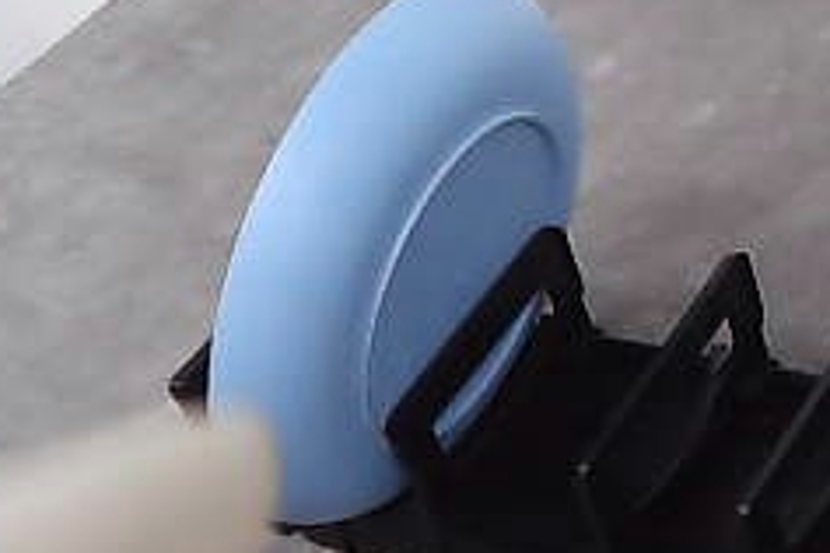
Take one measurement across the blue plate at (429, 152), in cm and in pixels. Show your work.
Actual size ≈ 15.9 cm
Opposite edges: (273, 425), (531, 5)
Apparent size = √((531 − 273)² + (425 − 5)²) = 493 px
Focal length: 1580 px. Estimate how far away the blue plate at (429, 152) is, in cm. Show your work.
Depth = focal length × actual size ÷ apparent size = 1580 × 15.9 ÷ 493 = 51.0 cm
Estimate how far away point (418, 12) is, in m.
0.475
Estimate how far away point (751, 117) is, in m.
0.710
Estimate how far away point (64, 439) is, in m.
0.701
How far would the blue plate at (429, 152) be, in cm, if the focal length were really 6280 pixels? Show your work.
Depth = focal length × actual size ÷ apparent size = 6280 × 15.9 ÷ 493 = 202.5 cm
